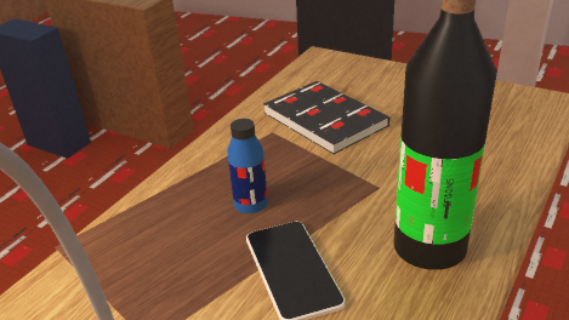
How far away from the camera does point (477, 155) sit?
63.6 cm

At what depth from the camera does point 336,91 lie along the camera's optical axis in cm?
105.2

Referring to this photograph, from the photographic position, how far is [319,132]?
37.17 inches

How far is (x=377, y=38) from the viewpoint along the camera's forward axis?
101.66 inches

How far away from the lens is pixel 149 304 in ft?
2.258

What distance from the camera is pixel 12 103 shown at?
264.3 centimetres

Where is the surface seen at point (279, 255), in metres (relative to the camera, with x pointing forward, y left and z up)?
(0.734, 0.006, -0.114)

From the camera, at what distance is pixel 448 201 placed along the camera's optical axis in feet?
2.150

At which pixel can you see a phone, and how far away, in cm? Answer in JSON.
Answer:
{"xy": [294, 273], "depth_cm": 70.6}

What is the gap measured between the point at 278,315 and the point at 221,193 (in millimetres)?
246

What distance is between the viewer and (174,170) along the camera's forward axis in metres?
0.912

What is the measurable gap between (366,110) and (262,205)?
0.900 ft

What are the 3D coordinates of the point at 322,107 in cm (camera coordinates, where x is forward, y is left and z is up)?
(101.0, -6.1, 8.5)

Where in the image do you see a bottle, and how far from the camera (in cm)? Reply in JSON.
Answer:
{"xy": [246, 167], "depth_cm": 77.5}
